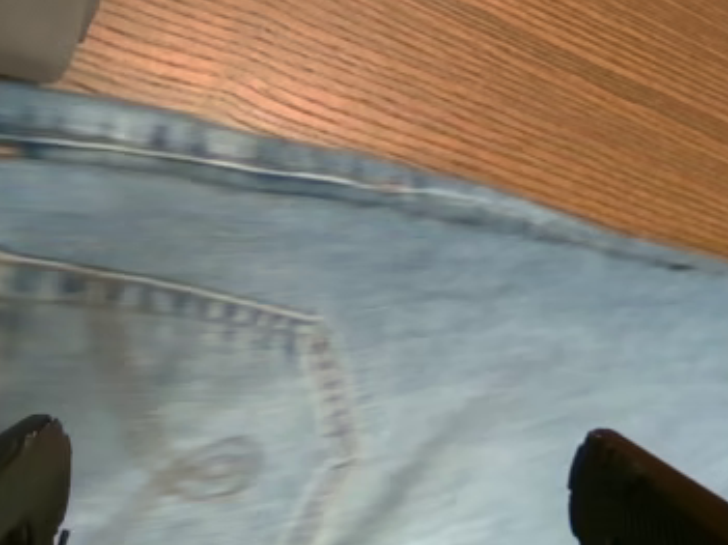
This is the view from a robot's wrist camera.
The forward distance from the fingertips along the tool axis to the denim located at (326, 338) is 144 millimetres.
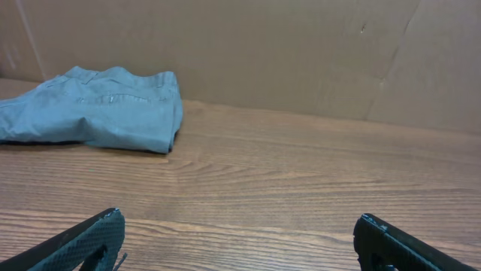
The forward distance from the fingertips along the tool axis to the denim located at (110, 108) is 331 millimetres.
